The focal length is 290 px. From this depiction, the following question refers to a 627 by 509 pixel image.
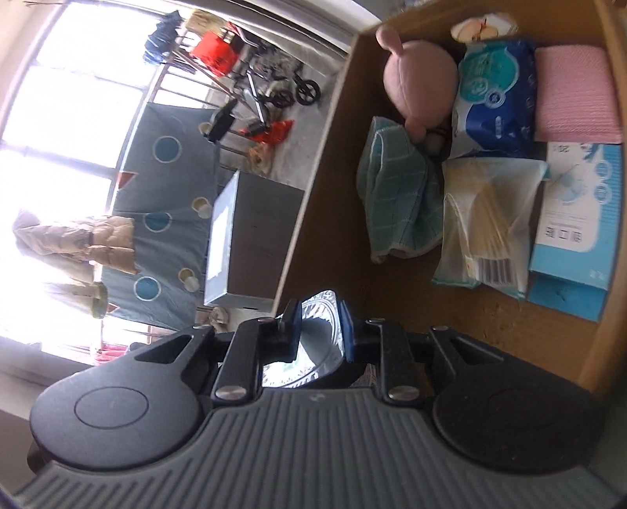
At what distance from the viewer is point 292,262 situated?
1.026 feet

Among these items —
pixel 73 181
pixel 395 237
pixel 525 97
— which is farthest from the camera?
pixel 73 181

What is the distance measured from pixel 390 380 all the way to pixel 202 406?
44 mm

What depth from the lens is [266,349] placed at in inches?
3.56

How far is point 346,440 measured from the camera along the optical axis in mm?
45

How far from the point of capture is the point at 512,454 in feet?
0.114

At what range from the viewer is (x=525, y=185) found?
184mm

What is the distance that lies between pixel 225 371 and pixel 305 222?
250mm

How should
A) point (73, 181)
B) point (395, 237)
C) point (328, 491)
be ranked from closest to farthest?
point (328, 491) < point (395, 237) < point (73, 181)

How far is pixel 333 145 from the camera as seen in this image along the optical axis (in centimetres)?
30.3

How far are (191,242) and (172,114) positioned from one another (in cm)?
123.5

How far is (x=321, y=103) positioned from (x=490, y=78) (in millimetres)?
2044

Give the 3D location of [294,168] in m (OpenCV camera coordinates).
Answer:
(-0.187, -0.569, 2.172)

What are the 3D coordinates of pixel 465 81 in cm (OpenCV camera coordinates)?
(14.4, -16.0, 23.0)

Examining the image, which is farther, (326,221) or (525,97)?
(326,221)

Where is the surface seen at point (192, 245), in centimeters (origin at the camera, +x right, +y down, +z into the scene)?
(-123.5, 1.4, 266.8)

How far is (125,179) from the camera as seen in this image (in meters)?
2.151

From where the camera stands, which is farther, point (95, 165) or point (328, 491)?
point (95, 165)

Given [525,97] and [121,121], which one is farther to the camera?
[121,121]

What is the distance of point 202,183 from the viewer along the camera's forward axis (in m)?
2.534

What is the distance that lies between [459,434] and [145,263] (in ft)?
9.762

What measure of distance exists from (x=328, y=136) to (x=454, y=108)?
136mm

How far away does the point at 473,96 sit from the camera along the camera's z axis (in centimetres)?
22.3
